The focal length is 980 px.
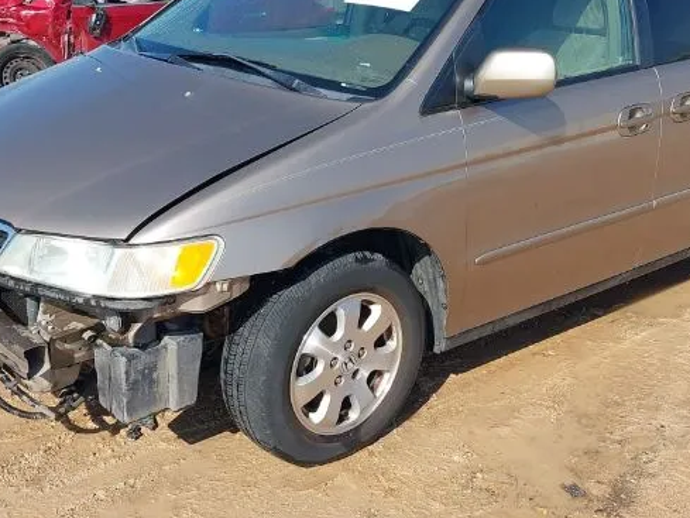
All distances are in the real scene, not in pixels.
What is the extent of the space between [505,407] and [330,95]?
4.75 feet

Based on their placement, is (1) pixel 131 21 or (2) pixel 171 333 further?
(1) pixel 131 21

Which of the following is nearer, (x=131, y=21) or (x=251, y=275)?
(x=251, y=275)

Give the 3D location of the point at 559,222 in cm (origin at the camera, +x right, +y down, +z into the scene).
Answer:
(85, -15, 388)

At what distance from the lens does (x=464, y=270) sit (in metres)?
3.59

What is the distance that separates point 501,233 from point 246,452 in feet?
4.01

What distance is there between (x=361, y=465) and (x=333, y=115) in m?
1.24

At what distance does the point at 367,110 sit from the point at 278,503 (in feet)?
4.35

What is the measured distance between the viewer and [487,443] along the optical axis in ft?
12.1

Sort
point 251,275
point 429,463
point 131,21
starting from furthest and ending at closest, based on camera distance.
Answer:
1. point 131,21
2. point 429,463
3. point 251,275

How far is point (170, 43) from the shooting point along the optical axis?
161 inches

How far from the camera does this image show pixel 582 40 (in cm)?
394

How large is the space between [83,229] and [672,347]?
282cm

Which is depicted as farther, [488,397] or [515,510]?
[488,397]

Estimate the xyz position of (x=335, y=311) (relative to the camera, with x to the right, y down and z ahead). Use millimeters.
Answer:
(-31, 170, 3273)

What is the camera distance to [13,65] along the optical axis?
894 cm

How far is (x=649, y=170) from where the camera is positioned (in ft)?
13.7

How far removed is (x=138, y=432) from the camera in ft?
10.3

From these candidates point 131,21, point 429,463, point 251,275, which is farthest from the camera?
point 131,21

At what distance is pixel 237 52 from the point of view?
3.84 meters

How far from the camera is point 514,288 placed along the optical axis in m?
3.83

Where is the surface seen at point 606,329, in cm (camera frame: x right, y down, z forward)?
(124, 33, 467)

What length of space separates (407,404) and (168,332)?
1249mm
